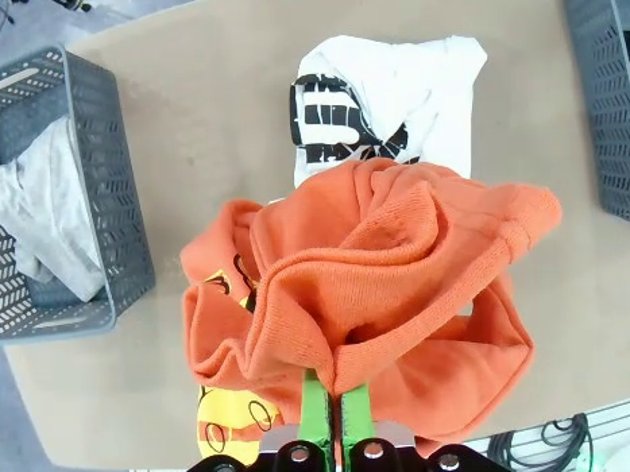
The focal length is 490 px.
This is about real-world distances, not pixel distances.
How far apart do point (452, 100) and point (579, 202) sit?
20.6cm

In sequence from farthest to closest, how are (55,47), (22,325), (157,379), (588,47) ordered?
(157,379) > (22,325) > (588,47) > (55,47)

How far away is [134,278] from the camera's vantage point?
0.524 meters

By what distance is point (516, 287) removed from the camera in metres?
0.542

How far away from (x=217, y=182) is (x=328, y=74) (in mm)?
182

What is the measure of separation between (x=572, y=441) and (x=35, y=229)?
2.894 feet

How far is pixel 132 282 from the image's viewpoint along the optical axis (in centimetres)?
51.8

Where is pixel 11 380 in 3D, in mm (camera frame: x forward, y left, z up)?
(1655, 1239, -580)

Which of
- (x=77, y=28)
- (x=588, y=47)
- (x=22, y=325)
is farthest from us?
(x=77, y=28)

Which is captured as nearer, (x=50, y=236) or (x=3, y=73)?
(x=3, y=73)

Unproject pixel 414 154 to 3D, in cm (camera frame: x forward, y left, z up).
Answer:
(47.5, -9.9, 8.2)

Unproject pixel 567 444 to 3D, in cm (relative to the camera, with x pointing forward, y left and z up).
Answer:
(71.3, -43.5, -36.1)

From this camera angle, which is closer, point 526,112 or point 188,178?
point 526,112

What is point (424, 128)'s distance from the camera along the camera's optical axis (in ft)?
1.558

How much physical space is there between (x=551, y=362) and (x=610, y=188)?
0.229 meters

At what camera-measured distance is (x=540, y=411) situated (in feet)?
1.845

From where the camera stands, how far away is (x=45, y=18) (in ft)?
4.620

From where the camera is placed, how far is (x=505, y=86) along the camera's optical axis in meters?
0.505

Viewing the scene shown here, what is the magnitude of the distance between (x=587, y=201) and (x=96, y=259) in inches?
22.53

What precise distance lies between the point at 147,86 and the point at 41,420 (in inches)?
20.61

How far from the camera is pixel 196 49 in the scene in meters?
0.531

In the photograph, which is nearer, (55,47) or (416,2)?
(55,47)

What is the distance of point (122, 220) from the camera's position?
0.516 m
